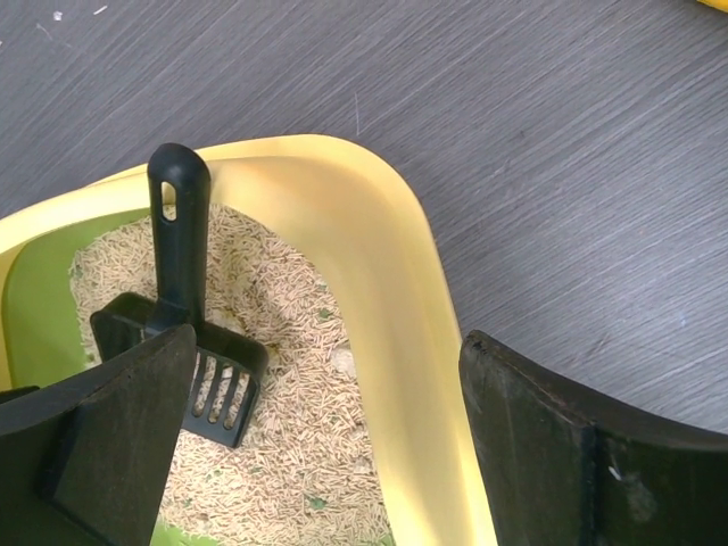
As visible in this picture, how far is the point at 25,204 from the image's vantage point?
0.383 m

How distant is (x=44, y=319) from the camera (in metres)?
0.320

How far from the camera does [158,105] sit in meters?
0.353

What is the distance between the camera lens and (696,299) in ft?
0.939

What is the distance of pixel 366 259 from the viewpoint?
0.183 metres

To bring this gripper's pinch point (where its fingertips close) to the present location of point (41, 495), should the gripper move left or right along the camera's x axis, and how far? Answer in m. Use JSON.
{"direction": "left", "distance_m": 0.036}

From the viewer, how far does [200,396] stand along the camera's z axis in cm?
29.5

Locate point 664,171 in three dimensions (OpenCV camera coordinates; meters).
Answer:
(0.169, -0.057, 0.287)

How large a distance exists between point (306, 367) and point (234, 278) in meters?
0.073

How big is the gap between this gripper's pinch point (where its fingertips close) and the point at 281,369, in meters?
0.178

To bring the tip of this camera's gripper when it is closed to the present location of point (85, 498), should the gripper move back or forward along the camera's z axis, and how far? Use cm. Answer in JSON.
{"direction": "back", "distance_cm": 6.6}

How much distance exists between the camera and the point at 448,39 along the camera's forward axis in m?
0.308

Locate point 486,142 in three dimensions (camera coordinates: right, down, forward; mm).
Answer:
(74, -80, 306)

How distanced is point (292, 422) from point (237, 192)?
19.7cm

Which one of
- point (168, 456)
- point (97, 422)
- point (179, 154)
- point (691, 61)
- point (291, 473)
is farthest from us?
point (291, 473)

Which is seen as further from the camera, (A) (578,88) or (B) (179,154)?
(A) (578,88)

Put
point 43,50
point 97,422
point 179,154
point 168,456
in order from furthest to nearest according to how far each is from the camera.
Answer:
point 43,50
point 179,154
point 168,456
point 97,422

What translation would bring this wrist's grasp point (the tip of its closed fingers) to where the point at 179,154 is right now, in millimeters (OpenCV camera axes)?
(-51, -61, 16)

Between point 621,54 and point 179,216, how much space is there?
0.860 ft

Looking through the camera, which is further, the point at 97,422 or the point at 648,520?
the point at 97,422

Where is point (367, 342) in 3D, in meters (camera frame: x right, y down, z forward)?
(0.001, 0.025, 0.179)

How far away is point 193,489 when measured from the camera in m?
0.347

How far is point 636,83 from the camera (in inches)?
11.32

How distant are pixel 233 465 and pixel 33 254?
194mm

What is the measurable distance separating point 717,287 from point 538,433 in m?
0.250

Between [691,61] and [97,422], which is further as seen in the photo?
[691,61]

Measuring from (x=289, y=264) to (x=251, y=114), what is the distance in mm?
115
